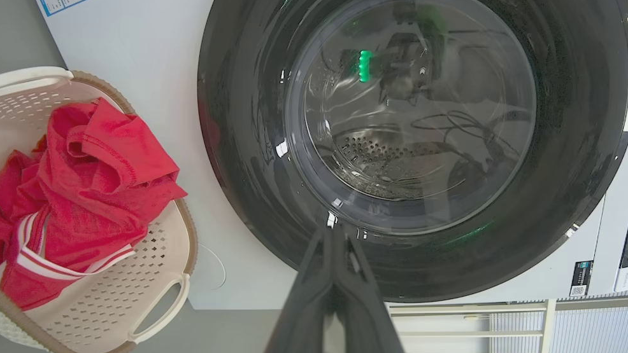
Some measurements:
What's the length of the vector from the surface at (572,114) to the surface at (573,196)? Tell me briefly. 8.7 centimeters
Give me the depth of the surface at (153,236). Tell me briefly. I'd say 46.3 centimeters.
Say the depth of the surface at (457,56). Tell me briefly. The surface at (457,56) sits about 31.4 centimeters away.
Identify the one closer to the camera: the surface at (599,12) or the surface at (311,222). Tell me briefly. The surface at (599,12), it seems.
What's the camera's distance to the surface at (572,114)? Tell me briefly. 27.4 centimeters or so.
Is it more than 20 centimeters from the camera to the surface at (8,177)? Yes
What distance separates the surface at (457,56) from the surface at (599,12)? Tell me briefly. Somewhere around 12.1 centimeters.
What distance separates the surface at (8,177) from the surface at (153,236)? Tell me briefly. Approximately 17.4 centimeters.
